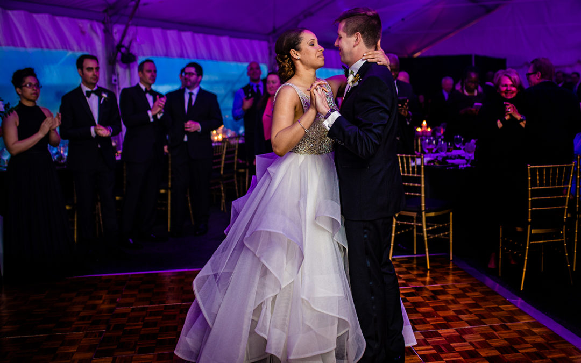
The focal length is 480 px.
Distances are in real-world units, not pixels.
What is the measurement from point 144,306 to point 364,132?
2.05 m

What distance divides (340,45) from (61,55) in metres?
5.79

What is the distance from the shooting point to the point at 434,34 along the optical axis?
10641 mm

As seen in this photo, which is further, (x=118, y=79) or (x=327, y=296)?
(x=118, y=79)

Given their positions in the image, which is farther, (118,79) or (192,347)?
(118,79)

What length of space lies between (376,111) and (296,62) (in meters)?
0.51

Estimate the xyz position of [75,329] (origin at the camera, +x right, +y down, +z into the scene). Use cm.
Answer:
(-131, 90, 289)

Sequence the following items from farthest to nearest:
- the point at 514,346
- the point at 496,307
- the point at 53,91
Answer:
1. the point at 53,91
2. the point at 496,307
3. the point at 514,346

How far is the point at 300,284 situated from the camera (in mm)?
2176

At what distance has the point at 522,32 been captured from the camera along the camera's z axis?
10219 millimetres

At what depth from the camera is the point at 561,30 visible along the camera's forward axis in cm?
979

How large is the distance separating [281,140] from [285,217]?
0.36 meters

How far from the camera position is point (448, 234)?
4957 mm

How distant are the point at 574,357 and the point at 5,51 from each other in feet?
22.6

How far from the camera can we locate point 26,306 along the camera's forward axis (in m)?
3.27

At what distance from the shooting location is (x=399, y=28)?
985 cm

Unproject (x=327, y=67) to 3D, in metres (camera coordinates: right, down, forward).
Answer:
(0.81, -2.52, 10.55)

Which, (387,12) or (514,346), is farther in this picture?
(387,12)

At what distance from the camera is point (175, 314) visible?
3.08 metres

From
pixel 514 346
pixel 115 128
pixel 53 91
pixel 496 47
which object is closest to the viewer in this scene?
pixel 514 346

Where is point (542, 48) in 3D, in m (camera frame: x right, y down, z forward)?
(5.32, -2.81, 10.09)

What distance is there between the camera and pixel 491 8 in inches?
401

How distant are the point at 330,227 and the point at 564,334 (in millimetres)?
1650
